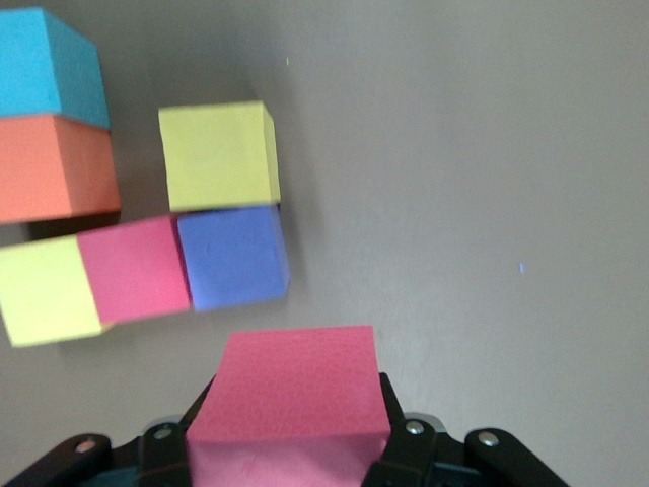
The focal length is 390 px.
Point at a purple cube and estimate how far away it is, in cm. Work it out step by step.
Pixel: (233, 256)
Opposite edges: (226, 210), (243, 303)
Apparent span = √((243 − 226)² + (303 − 210)²) = 95 px
Actual span ≈ 6.0 cm
Distance = focal length × actual span / apparent span = 390 × 6.0 / 95 = 24.6 cm
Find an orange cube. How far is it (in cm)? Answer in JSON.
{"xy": [57, 167], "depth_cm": 23.0}
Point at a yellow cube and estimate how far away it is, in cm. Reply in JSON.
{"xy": [218, 154], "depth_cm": 23.5}
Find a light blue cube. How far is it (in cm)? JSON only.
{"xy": [51, 66], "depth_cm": 22.6}
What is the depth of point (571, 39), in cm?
29.3
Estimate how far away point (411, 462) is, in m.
0.093
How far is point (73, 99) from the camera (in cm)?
24.3
